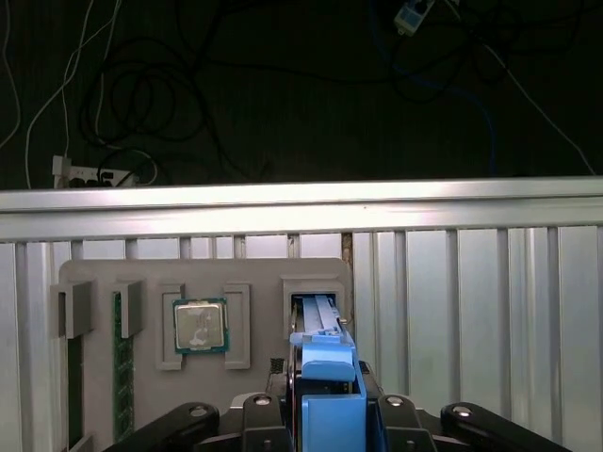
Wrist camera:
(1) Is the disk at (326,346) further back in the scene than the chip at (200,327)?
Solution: No
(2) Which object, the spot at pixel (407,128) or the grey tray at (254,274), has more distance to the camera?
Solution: The spot at pixel (407,128)
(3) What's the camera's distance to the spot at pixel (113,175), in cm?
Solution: 108.4 centimeters
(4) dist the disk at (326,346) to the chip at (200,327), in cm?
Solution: 14.1 centimeters
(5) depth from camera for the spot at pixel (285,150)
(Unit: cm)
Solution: 109.6 centimeters
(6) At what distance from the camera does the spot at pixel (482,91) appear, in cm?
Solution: 111.6 centimeters
